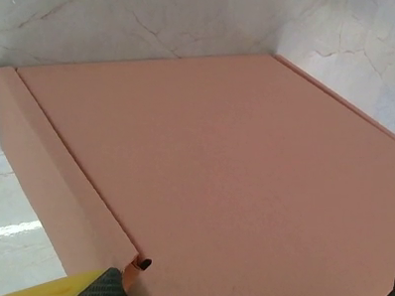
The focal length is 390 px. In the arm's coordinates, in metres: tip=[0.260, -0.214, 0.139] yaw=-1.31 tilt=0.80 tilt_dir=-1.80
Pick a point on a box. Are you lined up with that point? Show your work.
Box: pixel (241, 180)
Spot straight below the gripper: (152, 179)
Error right in the image ≈ 0.026 m
Error up in the image ≈ -0.013 m
Image right, in the arm's axes = (cos(yaw), sin(yaw)) = (cos(-1.31), sin(-1.31)) = (0.258, -0.966)
Image up, in the arm's axes = (-sin(yaw), cos(yaw)) = (0.966, 0.258)
Move = error right · image right + error up · image up = 0.026 · (0.258, -0.966) + (-0.013) · (0.966, 0.258) = (-0.006, -0.028) m
New position = tip + move = (0.260, -0.214) + (-0.006, -0.028) = (0.254, -0.242) m
Length of the move = √((-0.006)² + (-0.028)²) = 0.029 m
Lined up (within 0.02 m)? 0.029 ≥ 0.02, so no
